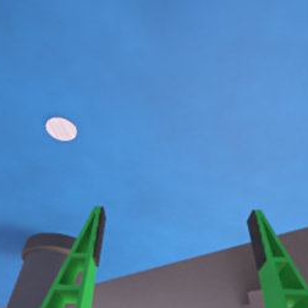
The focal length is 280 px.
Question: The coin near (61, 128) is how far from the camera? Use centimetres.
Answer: approx. 22.6 centimetres

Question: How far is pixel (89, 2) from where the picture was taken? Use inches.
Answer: approx. 6.3 inches

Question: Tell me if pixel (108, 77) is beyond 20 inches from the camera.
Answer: no

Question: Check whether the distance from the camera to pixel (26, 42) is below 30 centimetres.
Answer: yes

